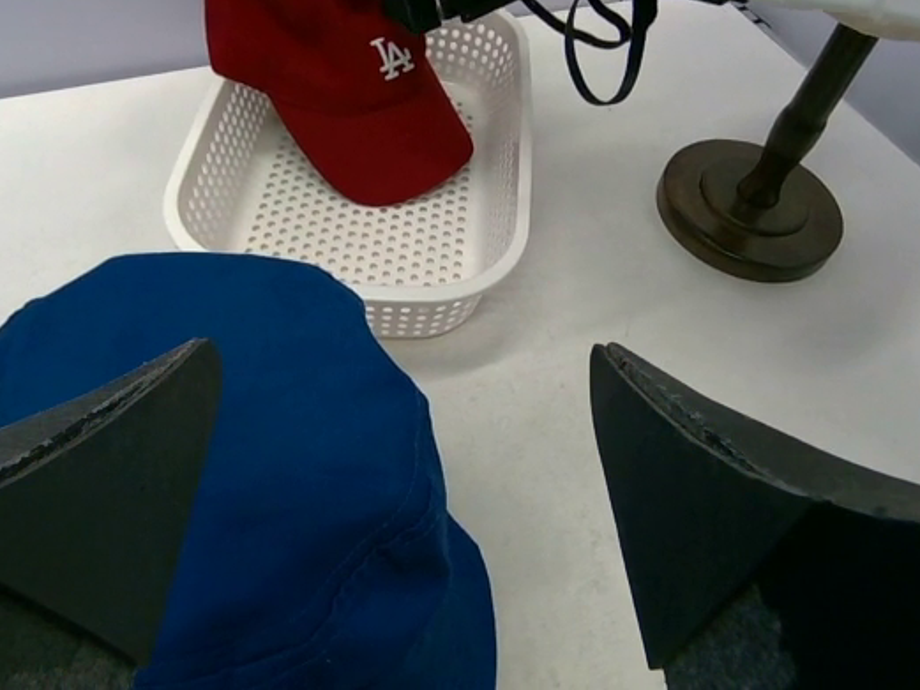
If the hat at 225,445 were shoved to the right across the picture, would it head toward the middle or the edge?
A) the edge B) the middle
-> B)
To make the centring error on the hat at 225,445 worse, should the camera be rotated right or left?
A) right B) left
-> A)
